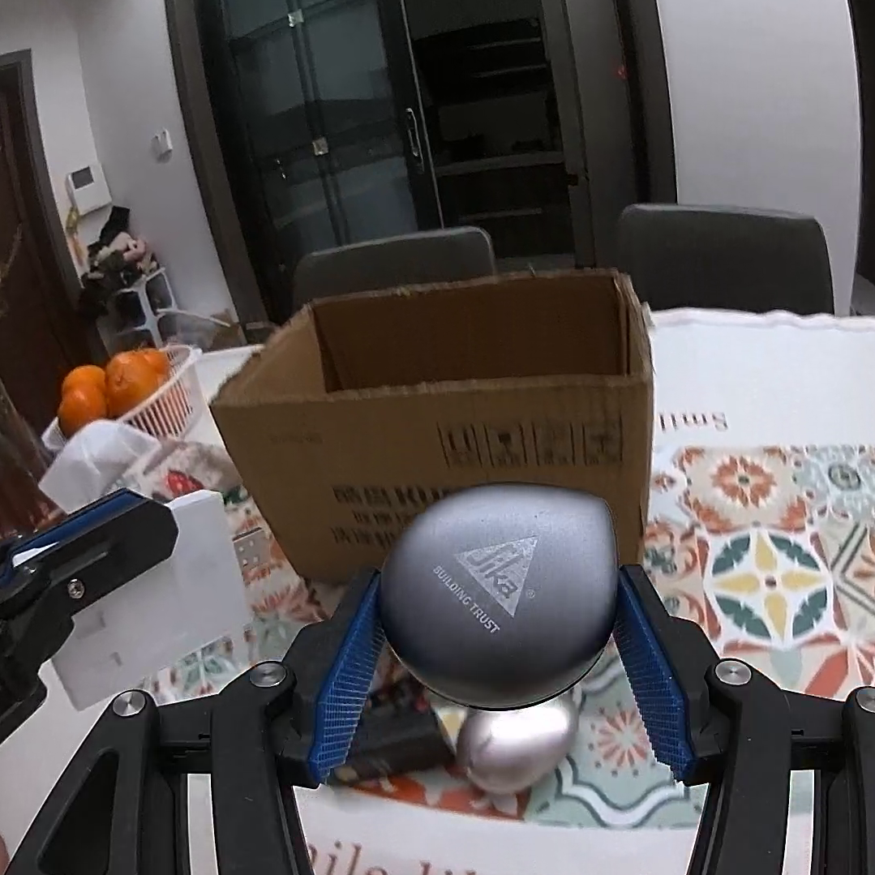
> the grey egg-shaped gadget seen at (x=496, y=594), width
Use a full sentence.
Measured across, the grey egg-shaped gadget seen at (x=496, y=594) comes to 1.9 inches.
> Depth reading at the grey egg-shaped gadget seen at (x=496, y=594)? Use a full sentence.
The camera depth at the grey egg-shaped gadget seen at (x=496, y=594) is 3.7 inches.
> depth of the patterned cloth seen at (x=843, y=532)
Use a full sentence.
From the viewpoint of this photo, the patterned cloth seen at (x=843, y=532) is 11.2 inches away.
